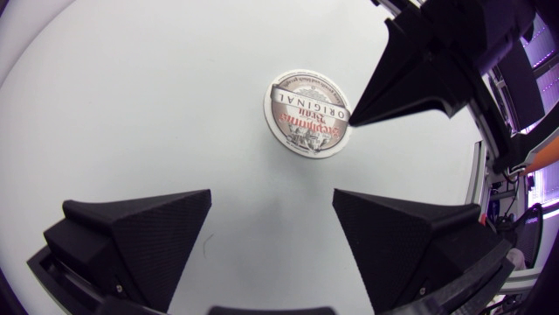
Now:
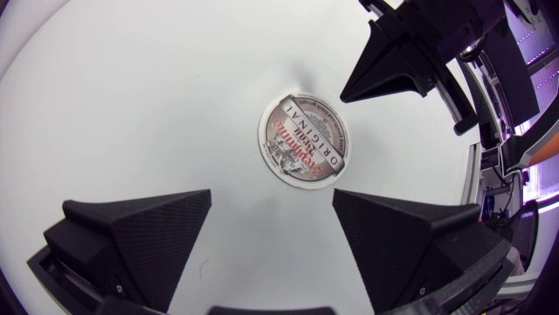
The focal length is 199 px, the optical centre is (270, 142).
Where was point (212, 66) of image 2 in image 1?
[224, 53]
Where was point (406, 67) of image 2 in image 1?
moved
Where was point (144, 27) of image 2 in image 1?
[159, 17]
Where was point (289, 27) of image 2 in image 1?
[297, 20]
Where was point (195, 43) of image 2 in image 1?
[208, 32]
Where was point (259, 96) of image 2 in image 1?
[268, 81]
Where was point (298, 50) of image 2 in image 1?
[305, 41]
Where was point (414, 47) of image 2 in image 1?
moved
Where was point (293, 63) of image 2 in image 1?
[301, 52]
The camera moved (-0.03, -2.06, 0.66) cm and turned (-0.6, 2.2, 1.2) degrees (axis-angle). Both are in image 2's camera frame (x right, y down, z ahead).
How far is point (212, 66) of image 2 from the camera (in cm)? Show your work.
Match in image 1: (224, 53)
Lens distortion: too large to triangulate
Estimated depth ~ 19.0 cm
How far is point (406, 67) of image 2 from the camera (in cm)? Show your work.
Match in image 1: it moved, so can't triangulate
Estimated depth ~ 11.1 cm
